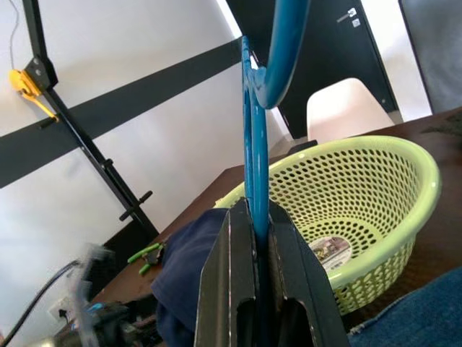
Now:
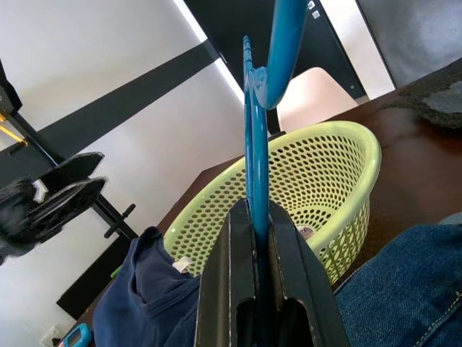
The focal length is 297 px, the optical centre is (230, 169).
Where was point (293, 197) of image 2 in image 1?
[324, 207]
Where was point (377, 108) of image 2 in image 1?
[421, 131]
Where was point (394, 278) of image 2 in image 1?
[446, 317]
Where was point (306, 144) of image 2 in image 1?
[344, 155]
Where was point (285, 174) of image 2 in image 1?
[318, 183]
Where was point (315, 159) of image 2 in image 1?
[353, 171]
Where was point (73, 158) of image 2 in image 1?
moved
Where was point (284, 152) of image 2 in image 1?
[319, 161]
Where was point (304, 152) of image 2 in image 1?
[342, 164]
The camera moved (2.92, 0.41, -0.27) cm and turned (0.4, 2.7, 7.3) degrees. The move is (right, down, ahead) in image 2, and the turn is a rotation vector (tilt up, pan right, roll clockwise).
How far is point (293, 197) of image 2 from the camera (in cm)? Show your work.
Same point in image 1: (324, 207)
Lens distortion: small
Without the rotation = (324, 207) rotated by (-0.4, -2.7, -7.3) degrees = (313, 197)
Shift in x = 313 - 293 = 20 px
Pixels from centre = 313 - 230 = 83 px
Depth = (focal length * move right - pixels from centre * move ahead) / shift = (297 * 2.92 - 83 * (-0.27)) / 20 = (867.24 - (-22.41)) / 20 = 889.65 / 20 = 44.5 cm
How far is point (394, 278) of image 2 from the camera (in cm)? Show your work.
Same point in image 1: (446, 317)
Lens distortion: small
Without the rotation = (446, 317) rotated by (-0.4, -2.7, -7.3) degrees = (442, 288)
Shift in x = 442 - 394 = 48 px
Pixels from centre = 442 - 230 = 212 px
Depth = (focal length * move right - pixels from centre * move ahead) / shift = (297 * 2.92 - 212 * (-0.27)) / 48 = (867.24 - (-57.24)) / 48 = 924.48 / 48 = 19.3 cm
